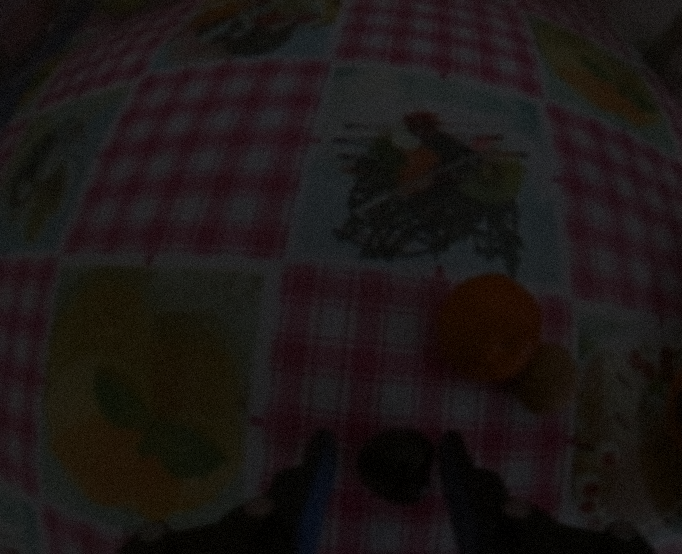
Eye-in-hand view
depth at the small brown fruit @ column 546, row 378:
10.7 centimetres
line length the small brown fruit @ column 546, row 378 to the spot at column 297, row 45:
21.6 centimetres
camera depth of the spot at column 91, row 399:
12.7 centimetres
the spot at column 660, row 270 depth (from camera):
14.2 centimetres
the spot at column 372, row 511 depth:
11.2 centimetres
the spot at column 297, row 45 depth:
18.7 centimetres
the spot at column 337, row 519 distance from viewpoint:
11.1 centimetres
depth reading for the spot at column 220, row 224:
15.0 centimetres
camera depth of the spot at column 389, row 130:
16.5 centimetres
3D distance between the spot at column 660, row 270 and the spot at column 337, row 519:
20.3 centimetres
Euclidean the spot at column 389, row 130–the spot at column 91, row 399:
18.3 centimetres
